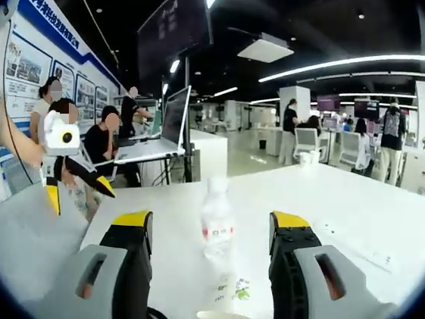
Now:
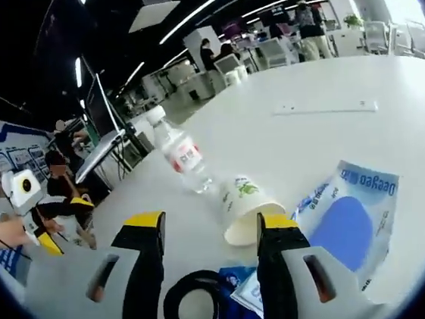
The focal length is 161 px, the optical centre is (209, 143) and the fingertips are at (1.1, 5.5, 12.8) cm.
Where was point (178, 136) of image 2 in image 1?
[224, 214]
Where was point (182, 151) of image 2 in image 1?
[218, 228]
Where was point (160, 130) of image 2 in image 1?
[213, 198]
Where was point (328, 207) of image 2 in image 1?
out of view
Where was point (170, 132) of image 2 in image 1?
[219, 207]
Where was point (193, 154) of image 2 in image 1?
[225, 233]
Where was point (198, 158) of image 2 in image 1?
[227, 238]
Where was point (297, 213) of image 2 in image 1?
out of view
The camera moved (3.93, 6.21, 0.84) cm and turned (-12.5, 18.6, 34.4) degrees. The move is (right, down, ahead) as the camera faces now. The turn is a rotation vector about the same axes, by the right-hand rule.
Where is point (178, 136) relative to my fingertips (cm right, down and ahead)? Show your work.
Match in image 1: (224, 214)
Lens distortion: too large to triangulate
Estimated depth ≈ 24.9 cm
Right of the camera ≈ -4.9 cm
Down from the camera ≈ -1.2 cm
From the fingertips = (right, down, depth) - fingertips = (-4.9, -1.2, 24.9) - (1.1, 5.5, 12.8) = (-6.0, -6.7, 12.1) cm
Between the fingers? no
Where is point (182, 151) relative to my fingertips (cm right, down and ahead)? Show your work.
Match in image 1: (218, 228)
Lens distortion: too large to triangulate
Estimated depth ≈ 25.2 cm
Right of the camera = (x - centre x) × depth / focal length = (182 - 209) × 25.2 / 161 = -4.2 cm
Down from the camera = (y - centre y) × depth / focal length = (151 - 143) × 25.2 / 161 = 1.3 cm
From the fingertips = (right, down, depth) - fingertips = (-4.2, 1.3, 25.2) - (1.1, 5.5, 12.8) = (-5.3, -4.2, 12.4) cm
Between the fingers? no
